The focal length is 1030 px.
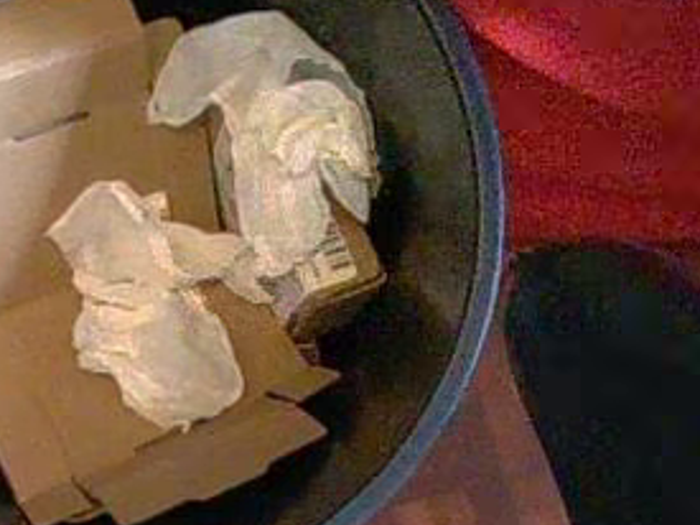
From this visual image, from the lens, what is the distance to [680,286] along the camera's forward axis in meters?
0.085

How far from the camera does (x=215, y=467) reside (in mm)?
437

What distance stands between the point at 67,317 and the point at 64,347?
1.7 cm

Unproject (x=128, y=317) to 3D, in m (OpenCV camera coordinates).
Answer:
(-0.106, 0.026, 0.483)

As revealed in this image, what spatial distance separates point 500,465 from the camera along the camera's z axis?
2.145ft

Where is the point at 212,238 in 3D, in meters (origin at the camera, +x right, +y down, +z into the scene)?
(-0.069, -0.012, 0.509)

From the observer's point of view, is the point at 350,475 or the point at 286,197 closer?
the point at 350,475

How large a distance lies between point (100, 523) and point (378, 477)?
14.1 centimetres

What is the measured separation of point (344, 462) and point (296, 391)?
0.089 m

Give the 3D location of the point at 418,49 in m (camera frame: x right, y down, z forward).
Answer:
(0.023, -0.078, 0.399)

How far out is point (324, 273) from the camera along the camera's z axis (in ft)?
1.559

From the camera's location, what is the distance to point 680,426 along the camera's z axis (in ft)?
0.254

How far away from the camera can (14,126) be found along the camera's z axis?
1.522 ft

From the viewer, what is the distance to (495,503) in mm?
650

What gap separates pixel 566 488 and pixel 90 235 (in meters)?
0.428

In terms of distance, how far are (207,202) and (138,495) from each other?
0.161 meters

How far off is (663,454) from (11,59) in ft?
1.376

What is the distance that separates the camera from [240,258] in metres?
0.501

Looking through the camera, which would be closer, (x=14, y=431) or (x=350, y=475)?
(x=350, y=475)

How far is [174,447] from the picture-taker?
0.458m
